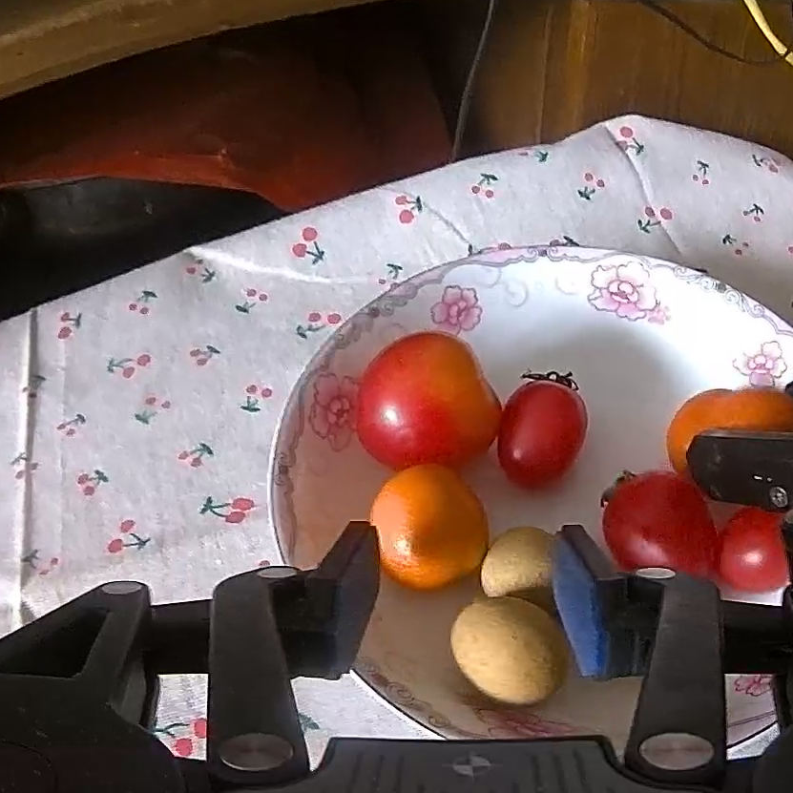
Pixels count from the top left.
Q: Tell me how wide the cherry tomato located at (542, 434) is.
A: The cherry tomato located at (542, 434) measures 26 mm across.
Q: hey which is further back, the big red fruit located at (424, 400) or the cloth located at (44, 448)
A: Between the big red fruit located at (424, 400) and the cloth located at (44, 448), the greater distance from the camera belongs to the cloth.
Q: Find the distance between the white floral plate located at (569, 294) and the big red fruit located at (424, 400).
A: The big red fruit located at (424, 400) lies at a distance from the white floral plate located at (569, 294) of about 85 mm.
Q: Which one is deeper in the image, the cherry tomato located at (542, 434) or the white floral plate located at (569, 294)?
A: Of the pair the white floral plate located at (569, 294) and the cherry tomato located at (542, 434), the one farther out is the white floral plate.
